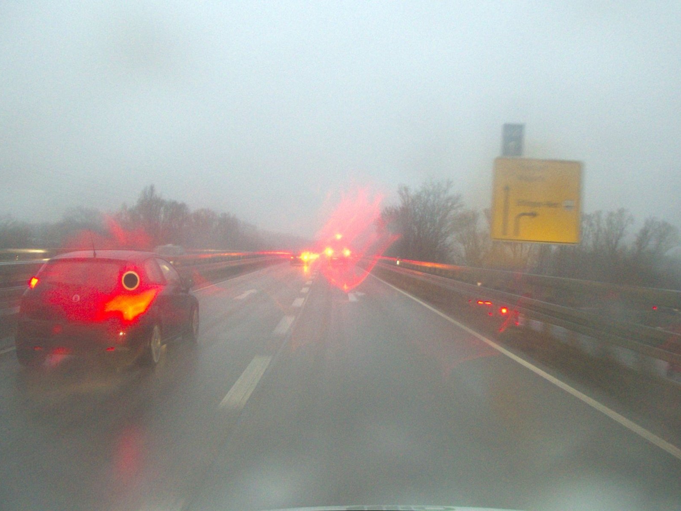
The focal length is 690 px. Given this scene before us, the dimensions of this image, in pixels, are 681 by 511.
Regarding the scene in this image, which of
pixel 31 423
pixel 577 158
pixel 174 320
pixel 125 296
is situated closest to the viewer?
pixel 31 423

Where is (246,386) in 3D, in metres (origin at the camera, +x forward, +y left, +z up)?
(7.75, 1.05, -1.39)

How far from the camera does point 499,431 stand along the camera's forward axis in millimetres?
5950

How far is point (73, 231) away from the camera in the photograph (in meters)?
7.28

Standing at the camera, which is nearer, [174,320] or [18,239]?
[18,239]

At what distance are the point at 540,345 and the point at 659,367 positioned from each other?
7.14ft

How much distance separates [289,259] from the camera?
6302cm

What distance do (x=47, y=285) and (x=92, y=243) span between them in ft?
1.97

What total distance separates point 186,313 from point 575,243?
40.5ft

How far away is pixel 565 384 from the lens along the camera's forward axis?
8019 mm

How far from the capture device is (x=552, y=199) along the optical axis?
1889cm

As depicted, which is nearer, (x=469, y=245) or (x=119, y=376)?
(x=119, y=376)

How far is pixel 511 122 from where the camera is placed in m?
19.0

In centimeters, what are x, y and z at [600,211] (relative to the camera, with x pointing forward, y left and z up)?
(1871, -717, 117)

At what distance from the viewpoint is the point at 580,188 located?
18817mm

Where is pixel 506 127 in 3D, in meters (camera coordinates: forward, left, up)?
(19.04, -4.64, 3.42)

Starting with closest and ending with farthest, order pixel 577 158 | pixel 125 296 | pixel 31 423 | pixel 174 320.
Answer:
pixel 31 423 < pixel 125 296 < pixel 174 320 < pixel 577 158

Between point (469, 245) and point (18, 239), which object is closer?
point (18, 239)

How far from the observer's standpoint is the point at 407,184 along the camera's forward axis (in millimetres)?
19274

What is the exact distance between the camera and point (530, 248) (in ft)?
62.2

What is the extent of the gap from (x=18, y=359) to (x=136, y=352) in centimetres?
114

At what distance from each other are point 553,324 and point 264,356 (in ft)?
19.1

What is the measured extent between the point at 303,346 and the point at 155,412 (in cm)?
470
